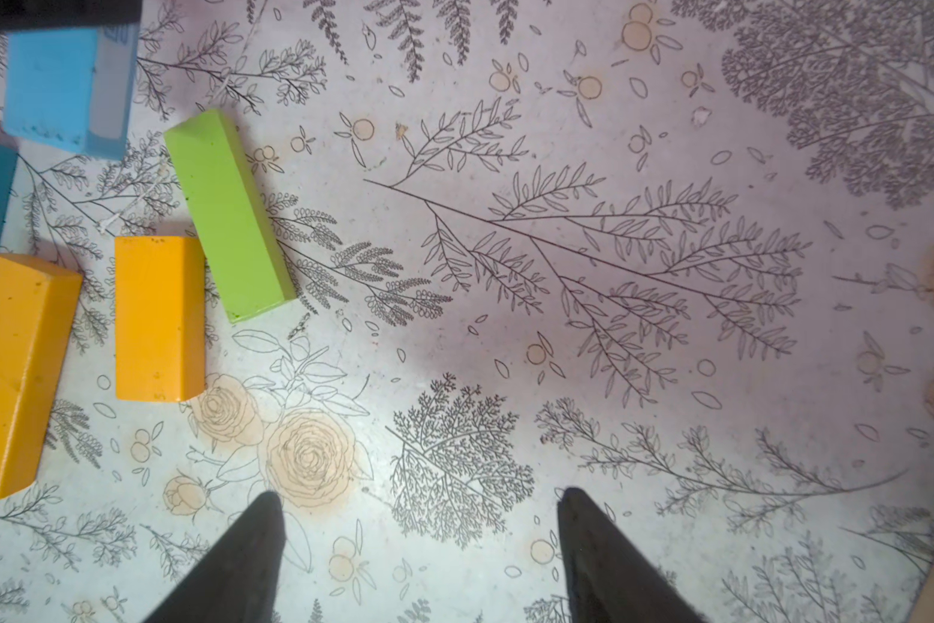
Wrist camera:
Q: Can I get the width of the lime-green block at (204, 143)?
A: approx. 2.7 cm
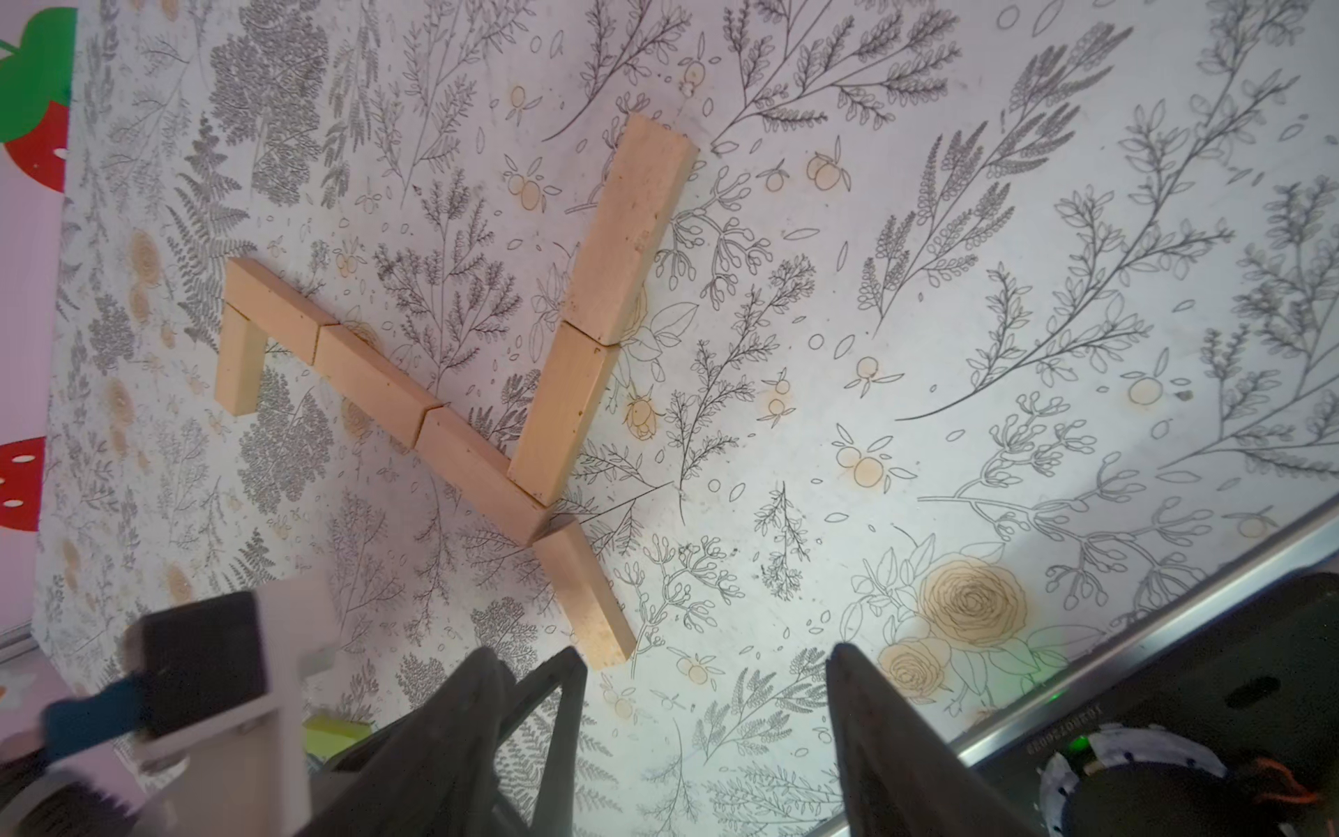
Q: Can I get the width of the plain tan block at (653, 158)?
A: approx. 3.2 cm
